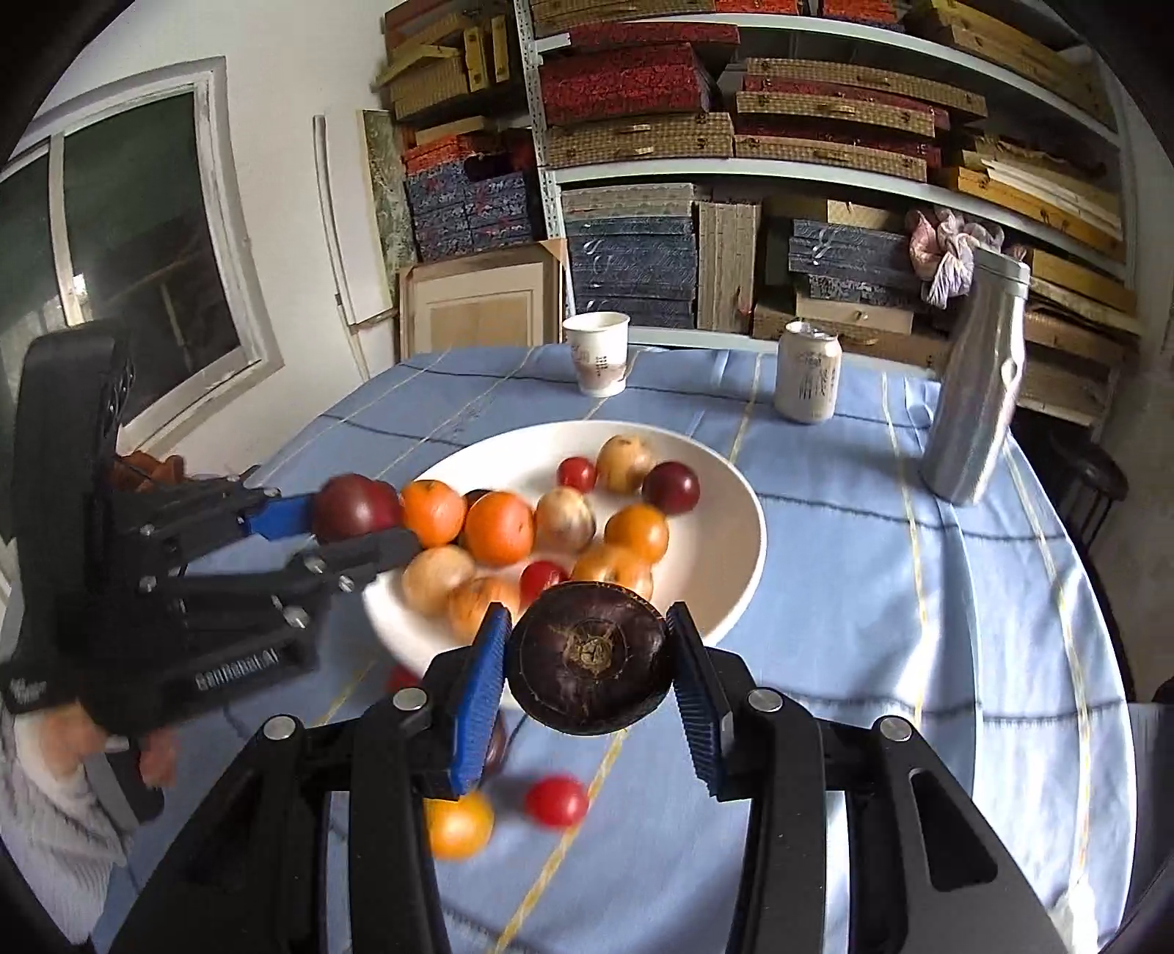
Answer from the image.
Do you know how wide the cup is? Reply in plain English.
0.062 metres or so.
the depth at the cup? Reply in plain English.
About 0.462 metres.
